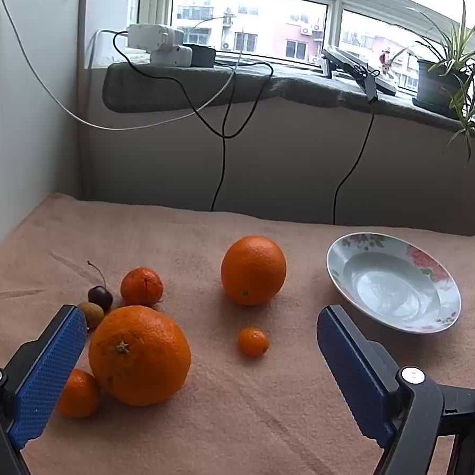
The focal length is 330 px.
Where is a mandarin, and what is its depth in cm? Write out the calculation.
Location: (142, 287)
Edge pixels: (120, 285), (163, 288)
Apparent span = √((163 − 120)² + (288 − 285)²) = 43 px
Physical span ≈ 4.1 cm
Distance from the camera = focal length × physical span ÷ apparent span = 330 × 4.1 ÷ 43 = 31.5 cm
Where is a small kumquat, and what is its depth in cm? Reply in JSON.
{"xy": [253, 342], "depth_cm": 25.9}
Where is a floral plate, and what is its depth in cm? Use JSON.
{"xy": [394, 286], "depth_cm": 34.2}
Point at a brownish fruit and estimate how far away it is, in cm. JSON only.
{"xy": [92, 314], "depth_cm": 27.1}
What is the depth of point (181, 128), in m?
0.55
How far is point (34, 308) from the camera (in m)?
0.28
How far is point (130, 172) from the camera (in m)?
0.60
